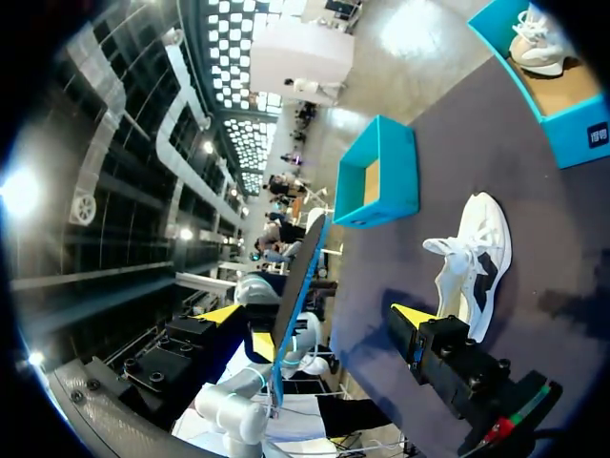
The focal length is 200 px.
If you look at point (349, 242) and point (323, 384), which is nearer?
point (349, 242)

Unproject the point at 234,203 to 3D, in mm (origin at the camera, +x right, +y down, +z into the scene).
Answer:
(-3153, -1160, 7094)

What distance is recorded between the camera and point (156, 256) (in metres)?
4.330

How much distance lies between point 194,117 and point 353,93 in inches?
192.13

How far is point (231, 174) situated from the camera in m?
6.989

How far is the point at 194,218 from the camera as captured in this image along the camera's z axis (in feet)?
20.292

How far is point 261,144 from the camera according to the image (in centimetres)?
664.4

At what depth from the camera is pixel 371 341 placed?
63.4 cm

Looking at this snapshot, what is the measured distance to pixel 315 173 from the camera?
537.1 centimetres

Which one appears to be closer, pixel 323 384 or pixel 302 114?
pixel 323 384

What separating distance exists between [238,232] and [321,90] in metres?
5.647

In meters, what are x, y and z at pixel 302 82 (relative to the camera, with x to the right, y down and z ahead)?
(-0.423, -4.125, 4.314)

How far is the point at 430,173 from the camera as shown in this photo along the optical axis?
478 mm

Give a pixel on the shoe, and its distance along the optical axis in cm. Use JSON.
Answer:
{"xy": [471, 262], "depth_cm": 24.4}

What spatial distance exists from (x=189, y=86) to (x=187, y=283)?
6138 millimetres

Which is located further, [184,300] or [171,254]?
[184,300]

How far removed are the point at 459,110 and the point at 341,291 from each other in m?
0.917

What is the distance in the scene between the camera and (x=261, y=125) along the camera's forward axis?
6.195 metres
